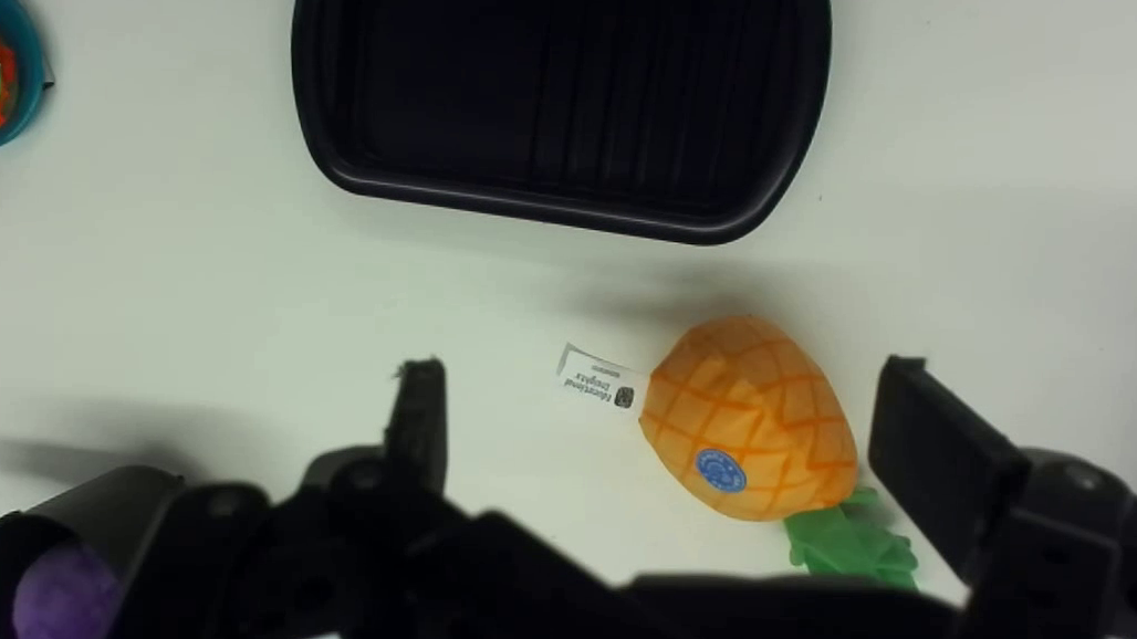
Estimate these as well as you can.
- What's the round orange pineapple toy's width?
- 94 mm
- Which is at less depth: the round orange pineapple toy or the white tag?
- The round orange pineapple toy
